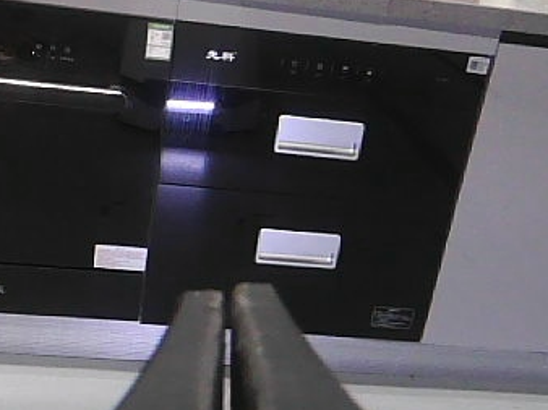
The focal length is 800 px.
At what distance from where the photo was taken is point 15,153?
4.667 feet

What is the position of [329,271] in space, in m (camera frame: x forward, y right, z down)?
(1.641, 0.111, 0.133)

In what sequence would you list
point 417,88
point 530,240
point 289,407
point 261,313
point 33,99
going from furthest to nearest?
point 530,240
point 417,88
point 33,99
point 261,313
point 289,407

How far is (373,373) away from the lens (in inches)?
69.75

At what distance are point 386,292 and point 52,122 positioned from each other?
2.477 ft

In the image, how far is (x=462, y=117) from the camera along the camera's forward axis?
153.3 centimetres

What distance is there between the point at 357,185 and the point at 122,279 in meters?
0.494

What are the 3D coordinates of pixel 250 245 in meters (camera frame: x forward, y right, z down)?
(1.588, -0.046, 0.080)

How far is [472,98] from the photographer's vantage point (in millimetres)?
1518

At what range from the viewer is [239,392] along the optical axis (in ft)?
0.347

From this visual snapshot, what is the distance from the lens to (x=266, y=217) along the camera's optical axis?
61.64 inches

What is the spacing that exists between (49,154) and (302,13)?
0.522 meters

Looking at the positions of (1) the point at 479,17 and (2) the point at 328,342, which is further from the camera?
(2) the point at 328,342

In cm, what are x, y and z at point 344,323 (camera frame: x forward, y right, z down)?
(170.2, 14.4, 24.3)

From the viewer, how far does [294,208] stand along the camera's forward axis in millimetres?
1566

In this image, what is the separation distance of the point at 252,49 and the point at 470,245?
61.1 centimetres

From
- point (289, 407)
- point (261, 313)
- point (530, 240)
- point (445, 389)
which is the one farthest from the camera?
point (445, 389)

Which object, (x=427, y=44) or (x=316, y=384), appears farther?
(x=427, y=44)

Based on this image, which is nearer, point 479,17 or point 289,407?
point 289,407

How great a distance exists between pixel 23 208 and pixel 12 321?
0.834 feet

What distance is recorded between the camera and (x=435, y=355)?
177.3cm

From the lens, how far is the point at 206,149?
148.3cm

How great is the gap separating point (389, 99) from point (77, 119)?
1.889 ft
